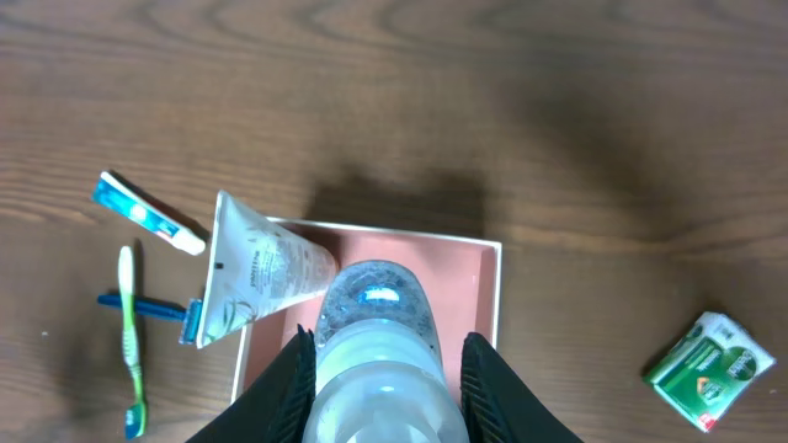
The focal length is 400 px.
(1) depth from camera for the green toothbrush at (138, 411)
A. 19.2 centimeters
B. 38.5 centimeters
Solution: B. 38.5 centimeters
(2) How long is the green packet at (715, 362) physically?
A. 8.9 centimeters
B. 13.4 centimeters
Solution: A. 8.9 centimeters
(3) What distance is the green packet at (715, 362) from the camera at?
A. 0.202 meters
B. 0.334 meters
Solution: B. 0.334 meters
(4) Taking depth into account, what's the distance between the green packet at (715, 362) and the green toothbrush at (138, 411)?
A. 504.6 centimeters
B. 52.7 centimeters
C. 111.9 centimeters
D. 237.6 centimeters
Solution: B. 52.7 centimeters
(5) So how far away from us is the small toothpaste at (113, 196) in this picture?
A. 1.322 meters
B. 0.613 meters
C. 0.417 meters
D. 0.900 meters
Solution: C. 0.417 meters
